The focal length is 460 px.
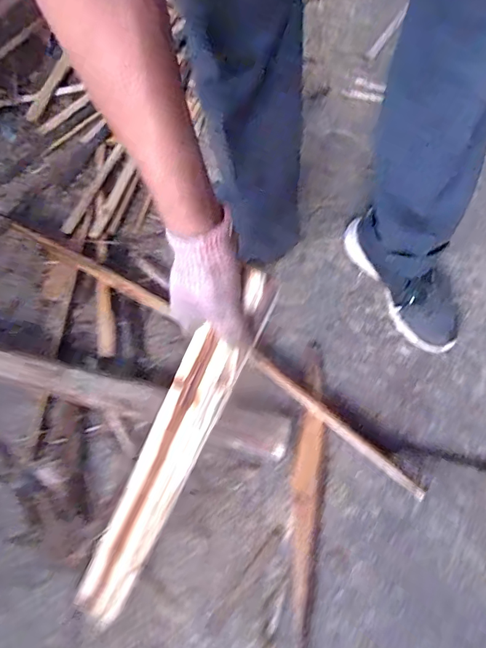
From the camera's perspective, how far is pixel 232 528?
26.76 inches

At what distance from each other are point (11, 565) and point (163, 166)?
2.035ft

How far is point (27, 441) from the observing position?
2.386 ft

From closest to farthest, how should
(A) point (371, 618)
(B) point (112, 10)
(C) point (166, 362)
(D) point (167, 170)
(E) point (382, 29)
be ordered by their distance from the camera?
(B) point (112, 10), (D) point (167, 170), (A) point (371, 618), (C) point (166, 362), (E) point (382, 29)

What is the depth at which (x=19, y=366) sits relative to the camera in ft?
2.56

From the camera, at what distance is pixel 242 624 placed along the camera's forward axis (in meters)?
0.63

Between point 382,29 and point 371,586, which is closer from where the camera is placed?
point 371,586

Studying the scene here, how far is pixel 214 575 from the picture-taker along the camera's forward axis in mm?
653

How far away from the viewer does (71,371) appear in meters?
0.77

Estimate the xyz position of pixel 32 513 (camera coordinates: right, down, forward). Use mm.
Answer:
(-315, 283, 692)

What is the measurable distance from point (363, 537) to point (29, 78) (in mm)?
1127

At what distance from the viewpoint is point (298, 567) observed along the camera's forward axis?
64.7 cm

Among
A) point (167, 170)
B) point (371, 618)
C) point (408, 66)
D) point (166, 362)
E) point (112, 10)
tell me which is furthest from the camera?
point (166, 362)

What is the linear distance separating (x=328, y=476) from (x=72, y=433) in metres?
0.40

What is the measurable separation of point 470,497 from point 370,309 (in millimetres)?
336

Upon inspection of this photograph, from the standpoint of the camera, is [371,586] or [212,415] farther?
[371,586]

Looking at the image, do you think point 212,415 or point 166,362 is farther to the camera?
point 166,362

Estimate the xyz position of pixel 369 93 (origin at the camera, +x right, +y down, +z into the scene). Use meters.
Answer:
(0.278, -0.508, 1.019)

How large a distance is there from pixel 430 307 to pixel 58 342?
639 millimetres

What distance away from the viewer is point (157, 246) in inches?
35.09

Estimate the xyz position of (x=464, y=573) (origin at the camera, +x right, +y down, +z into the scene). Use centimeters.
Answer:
(31.3, 35.3, 65.5)

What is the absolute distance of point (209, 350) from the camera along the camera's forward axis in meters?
0.49

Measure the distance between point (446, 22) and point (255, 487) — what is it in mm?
649
